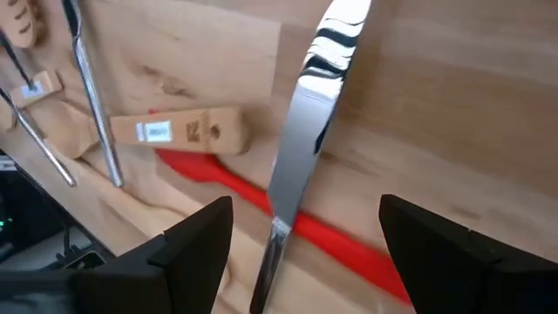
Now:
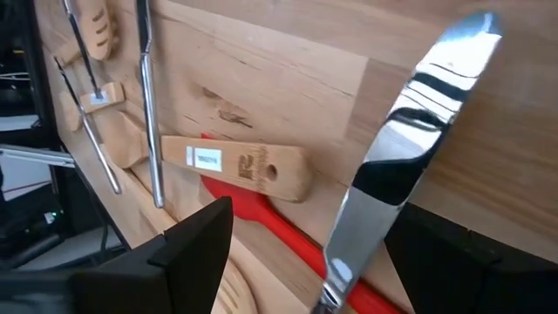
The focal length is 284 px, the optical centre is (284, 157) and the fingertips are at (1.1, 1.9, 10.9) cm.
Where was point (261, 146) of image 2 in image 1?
[203, 111]
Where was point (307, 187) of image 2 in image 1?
[246, 139]
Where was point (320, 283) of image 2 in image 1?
[270, 222]
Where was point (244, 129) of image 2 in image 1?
[187, 99]
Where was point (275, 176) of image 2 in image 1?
[218, 135]
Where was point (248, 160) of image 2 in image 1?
[194, 125]
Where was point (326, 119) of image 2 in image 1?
[255, 79]
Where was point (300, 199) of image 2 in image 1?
[241, 150]
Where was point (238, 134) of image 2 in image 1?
[182, 105]
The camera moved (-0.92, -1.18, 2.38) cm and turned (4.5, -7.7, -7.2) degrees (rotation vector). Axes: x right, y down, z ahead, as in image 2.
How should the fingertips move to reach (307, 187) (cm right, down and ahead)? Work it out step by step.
In image 1: (246, 139)
Lens distortion: small
Corrected for the turn = (246, 139) rotated by (-4.5, 7.7, 7.2) degrees = (285, 159)
Disparity in y = 159 − 187 = -28 px
Pixels from centre = 159 − 157 = 2 px
Depth = (focal length × move down − pixels from centre × move ahead) / disparity = (284 × (-1.18) − 2 × 2.38) / (-28) = (-335.12 − 4.76) / (-28) = -339.88 / (-28) = 12.1 cm
Right of the camera = (x − centre x) × depth / focal length = (307 − 284) × 12.1 / 284 = 1.0 cm
Down from the camera = (y − centre y) × depth / focal length = (187 − 157) × 12.1 / 284 = 1.3 cm
Offset = (right, down, depth) − fingertips = (1.0, 1.3, 12.1) − (1.1, 1.9, 10.9) = (-0.1, -0.6, 1.2) cm
Would the fingertips close on that exact spot? maybe
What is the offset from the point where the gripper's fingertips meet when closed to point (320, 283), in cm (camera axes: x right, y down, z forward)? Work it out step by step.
In image 1: (270, 222)
Lens distortion: small
Corrected for the turn = (270, 222) rotated by (-4.5, 7.7, 7.2) degrees = (299, 246)
Disparity in y = 246 − 283 = -37 px
Pixels from centre = 246 − 157 = 89 px
Depth = (focal length × move down − pixels from centre × move ahead) / disparity = (284 × (-1.18) − 89 × 2.38) / (-37) = (-335.12 − 211.82) / (-37) = -546.94 / (-37) = 14.8 cm
Right of the camera = (x − centre x) × depth / focal length = (320 − 284) × 14.8 / 284 = 1.9 cm
Down from the camera = (y − centre y) × depth / focal length = (283 − 157) × 14.8 / 284 = 6.6 cm
Offset = (right, down, depth) − fingertips = (1.9, 6.6, 14.8) − (1.1, 1.9, 10.9) = (0.8, 4.7, 3.9) cm
Would the fingertips close on that exact spot? no
